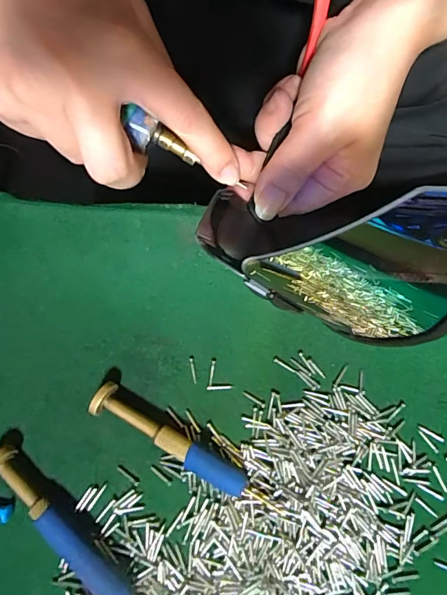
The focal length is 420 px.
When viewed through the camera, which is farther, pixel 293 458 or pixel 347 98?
pixel 293 458

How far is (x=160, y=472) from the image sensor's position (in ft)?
0.708

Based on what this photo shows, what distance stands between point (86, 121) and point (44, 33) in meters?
0.033

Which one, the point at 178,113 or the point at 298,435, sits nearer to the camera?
the point at 178,113

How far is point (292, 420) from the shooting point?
0.687ft

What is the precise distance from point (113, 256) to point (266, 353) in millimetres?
96

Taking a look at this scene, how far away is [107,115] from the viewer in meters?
0.167

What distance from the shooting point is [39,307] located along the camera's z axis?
234mm

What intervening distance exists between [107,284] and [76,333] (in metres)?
0.029

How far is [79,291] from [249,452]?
0.118m

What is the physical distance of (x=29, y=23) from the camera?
149mm

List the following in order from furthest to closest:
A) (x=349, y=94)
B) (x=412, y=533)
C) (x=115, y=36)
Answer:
(x=412, y=533) → (x=349, y=94) → (x=115, y=36)

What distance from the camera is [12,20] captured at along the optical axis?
0.493 ft

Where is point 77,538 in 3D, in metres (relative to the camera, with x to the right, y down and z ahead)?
(-0.061, 0.101, 0.206)

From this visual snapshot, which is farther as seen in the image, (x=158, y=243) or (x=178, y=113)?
(x=158, y=243)

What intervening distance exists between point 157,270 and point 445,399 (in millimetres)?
158

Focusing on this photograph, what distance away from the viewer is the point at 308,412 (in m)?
0.210

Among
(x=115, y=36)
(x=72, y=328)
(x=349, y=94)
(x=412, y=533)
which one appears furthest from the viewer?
(x=72, y=328)

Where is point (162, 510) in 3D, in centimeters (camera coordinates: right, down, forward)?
(-2.6, 9.5, 21.3)

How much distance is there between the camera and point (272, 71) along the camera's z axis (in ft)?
0.906

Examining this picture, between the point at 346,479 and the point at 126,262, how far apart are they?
0.151 metres

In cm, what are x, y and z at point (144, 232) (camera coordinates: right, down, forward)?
(-4.2, -3.7, 23.3)

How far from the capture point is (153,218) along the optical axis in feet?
0.765
